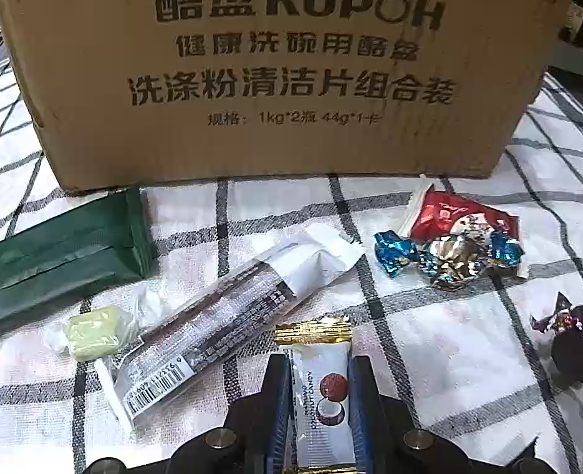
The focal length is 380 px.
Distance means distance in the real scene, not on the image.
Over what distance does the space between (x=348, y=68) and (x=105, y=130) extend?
10.4 centimetres

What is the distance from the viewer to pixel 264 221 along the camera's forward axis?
0.558 feet

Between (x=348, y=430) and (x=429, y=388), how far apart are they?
0.037 m

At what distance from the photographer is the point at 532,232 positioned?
0.175 metres

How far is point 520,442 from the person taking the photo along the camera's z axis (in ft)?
0.358

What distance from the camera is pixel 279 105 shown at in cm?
15.1

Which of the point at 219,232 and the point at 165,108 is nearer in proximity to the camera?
the point at 165,108

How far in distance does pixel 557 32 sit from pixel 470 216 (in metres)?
0.096

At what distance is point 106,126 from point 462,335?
0.171 m

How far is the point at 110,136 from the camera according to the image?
0.152m

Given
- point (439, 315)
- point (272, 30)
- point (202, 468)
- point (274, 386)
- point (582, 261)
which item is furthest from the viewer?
point (582, 261)

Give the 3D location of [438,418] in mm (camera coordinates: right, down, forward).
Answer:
(51, 63, 117)

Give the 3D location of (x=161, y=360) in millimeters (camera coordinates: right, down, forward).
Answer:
(-42, 39, 114)

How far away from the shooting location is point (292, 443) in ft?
0.361

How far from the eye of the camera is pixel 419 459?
0.066m

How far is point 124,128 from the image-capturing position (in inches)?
5.87

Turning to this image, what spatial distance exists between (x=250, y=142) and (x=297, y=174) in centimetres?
3.3

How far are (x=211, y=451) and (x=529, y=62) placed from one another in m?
0.184

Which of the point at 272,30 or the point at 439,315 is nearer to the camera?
the point at 272,30

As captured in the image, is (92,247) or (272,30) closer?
(272,30)

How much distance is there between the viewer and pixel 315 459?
10.5 centimetres

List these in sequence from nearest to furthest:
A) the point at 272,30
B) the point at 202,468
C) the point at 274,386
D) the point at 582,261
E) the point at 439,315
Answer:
the point at 202,468, the point at 274,386, the point at 272,30, the point at 439,315, the point at 582,261

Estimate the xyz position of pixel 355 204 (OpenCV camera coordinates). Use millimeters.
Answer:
(30, -15, 179)
